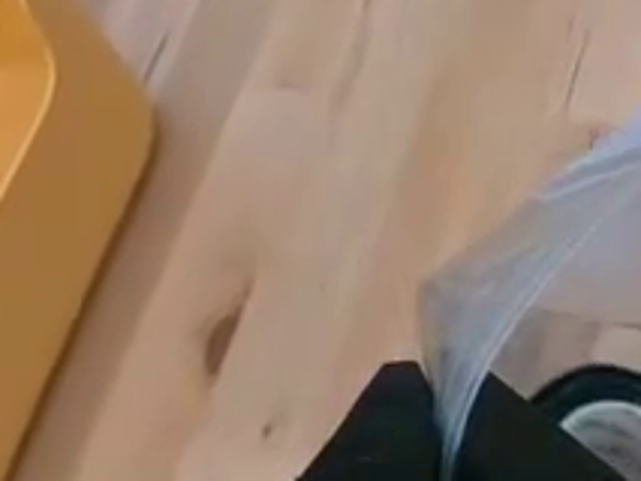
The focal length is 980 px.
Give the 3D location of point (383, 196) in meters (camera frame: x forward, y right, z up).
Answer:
(0.370, 0.024, 0.017)

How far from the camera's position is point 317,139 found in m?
0.40

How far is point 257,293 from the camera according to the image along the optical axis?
37.6cm

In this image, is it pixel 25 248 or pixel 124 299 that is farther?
pixel 124 299

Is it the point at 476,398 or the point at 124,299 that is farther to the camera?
the point at 124,299

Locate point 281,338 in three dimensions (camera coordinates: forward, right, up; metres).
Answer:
(0.363, -0.014, -0.036)

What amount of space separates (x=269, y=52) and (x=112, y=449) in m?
0.18

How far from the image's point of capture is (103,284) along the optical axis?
41.0 cm

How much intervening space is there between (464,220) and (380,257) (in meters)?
0.03

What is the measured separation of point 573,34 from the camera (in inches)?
14.38

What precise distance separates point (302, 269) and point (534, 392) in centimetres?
10.2

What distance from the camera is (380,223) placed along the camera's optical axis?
366mm

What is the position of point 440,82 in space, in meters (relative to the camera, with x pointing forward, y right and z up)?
(0.382, 0.047, 0.062)

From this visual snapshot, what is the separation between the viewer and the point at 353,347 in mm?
349

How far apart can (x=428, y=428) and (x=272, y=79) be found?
346mm

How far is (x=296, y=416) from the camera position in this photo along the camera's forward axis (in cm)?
34.6

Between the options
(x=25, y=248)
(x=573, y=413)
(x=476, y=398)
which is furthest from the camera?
(x=25, y=248)

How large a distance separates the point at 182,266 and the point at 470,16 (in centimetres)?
15.4

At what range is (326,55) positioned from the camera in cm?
41.2

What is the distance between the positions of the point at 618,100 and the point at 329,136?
113 mm

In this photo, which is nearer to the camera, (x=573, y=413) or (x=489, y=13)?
(x=573, y=413)

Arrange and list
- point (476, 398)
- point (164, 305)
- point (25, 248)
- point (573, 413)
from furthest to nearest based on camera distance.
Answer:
point (164, 305)
point (25, 248)
point (573, 413)
point (476, 398)

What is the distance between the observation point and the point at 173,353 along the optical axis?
0.38m
